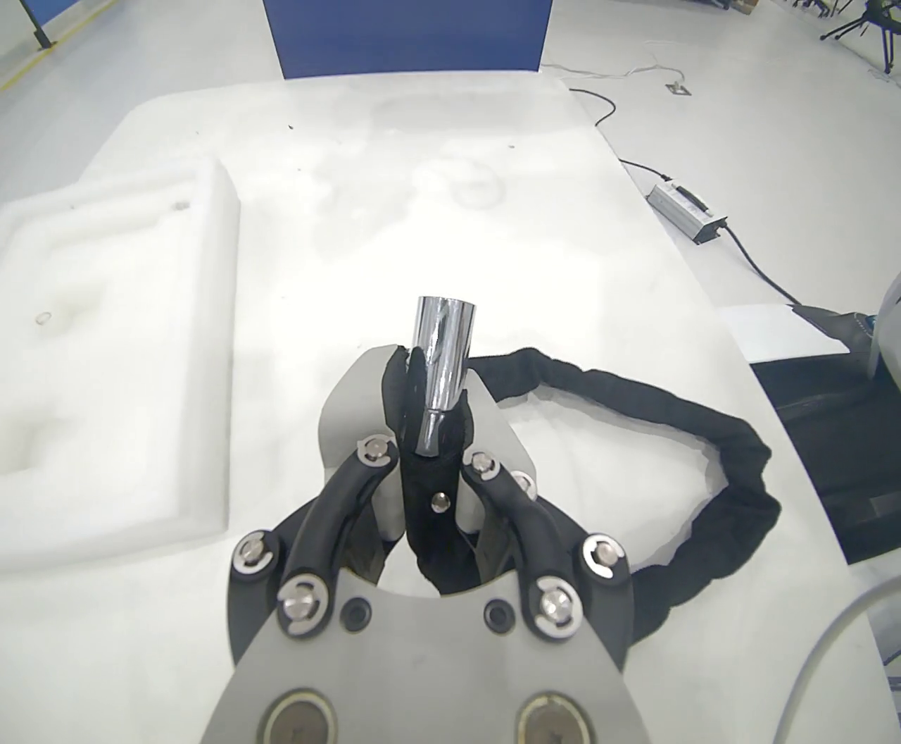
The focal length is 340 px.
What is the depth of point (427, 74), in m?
0.447
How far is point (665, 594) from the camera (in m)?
0.148
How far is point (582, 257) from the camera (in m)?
0.279
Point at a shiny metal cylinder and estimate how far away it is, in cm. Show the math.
Position in the image: (442, 334)
Edges: (425, 456), (447, 298)
Size in the image = √((447 − 425)² + (456 − 298)²) = 160 px
Physical size ≈ 5.2 cm
Depth = focal length × physical size / size in the image = 340 × 5.2 / 160 = 11.1 cm
